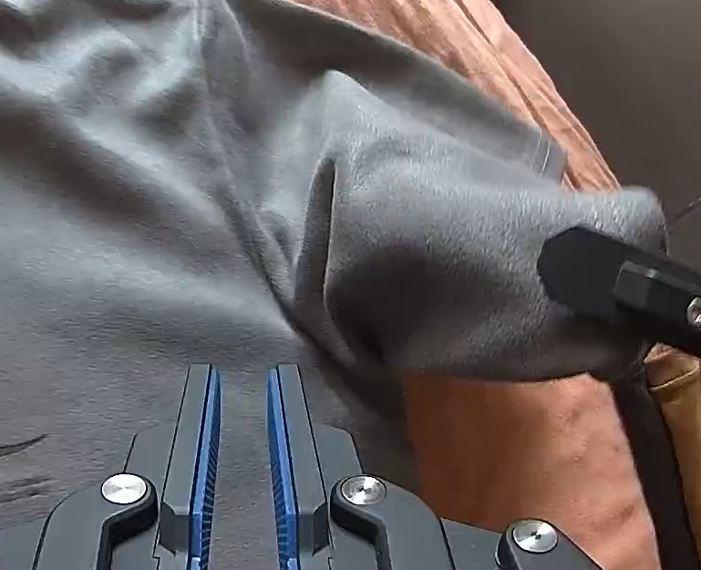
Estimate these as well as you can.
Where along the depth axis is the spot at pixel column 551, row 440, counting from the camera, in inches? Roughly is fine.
The depth is 11 inches.

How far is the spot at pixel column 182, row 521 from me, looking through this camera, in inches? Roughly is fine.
3 inches or so.

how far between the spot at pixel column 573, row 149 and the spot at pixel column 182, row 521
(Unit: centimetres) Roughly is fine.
Best guess: 51 centimetres.

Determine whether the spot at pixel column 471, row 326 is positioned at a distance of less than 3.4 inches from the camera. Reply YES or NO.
NO

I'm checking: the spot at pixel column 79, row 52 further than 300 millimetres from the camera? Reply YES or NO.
NO

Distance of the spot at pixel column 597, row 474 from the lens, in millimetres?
Roughly 303 millimetres.

